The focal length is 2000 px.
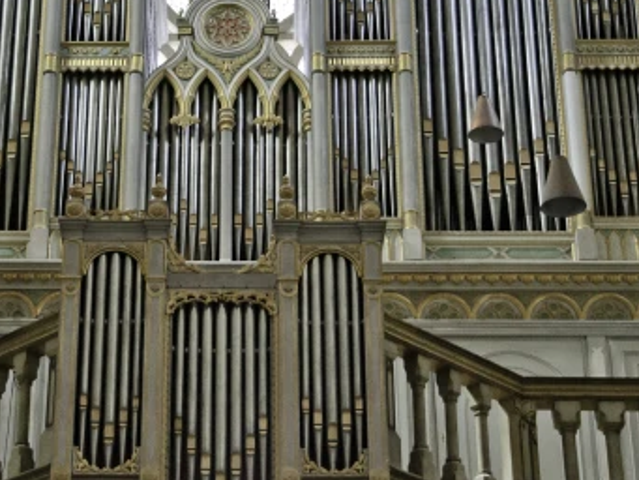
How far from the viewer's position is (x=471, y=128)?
1536 cm

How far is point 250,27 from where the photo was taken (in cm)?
1676

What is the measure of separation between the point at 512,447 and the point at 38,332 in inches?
114

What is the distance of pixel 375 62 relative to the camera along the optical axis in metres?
16.7

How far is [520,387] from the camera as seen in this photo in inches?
474

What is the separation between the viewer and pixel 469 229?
52.2 feet

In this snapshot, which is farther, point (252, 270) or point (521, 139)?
point (521, 139)

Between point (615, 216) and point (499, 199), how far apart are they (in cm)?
92

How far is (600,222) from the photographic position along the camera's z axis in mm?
15868

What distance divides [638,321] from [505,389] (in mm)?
3549

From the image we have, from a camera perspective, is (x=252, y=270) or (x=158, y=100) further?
(x=158, y=100)

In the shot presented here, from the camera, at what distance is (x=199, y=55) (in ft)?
54.3

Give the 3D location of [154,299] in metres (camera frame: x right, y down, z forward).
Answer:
(-0.94, 0.34, 11.38)

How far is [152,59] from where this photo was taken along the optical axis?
58.0 ft

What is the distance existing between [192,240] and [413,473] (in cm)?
490

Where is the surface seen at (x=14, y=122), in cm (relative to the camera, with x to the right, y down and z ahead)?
(-252, -96, 1639)

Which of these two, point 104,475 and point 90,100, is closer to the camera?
point 104,475

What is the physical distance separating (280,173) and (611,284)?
276cm

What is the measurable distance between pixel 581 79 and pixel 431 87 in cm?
123

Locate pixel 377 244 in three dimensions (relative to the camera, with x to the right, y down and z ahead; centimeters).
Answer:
(33, 3, 1156)

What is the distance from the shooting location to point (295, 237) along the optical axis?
455 inches
